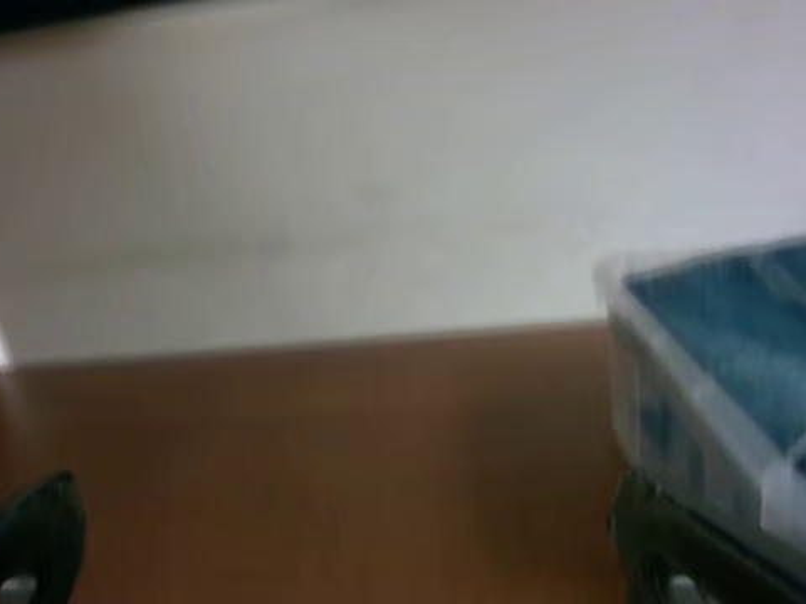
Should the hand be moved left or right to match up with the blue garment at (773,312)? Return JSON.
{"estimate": "right"}

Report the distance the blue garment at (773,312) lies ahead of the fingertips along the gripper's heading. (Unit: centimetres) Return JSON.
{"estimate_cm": 20.1}

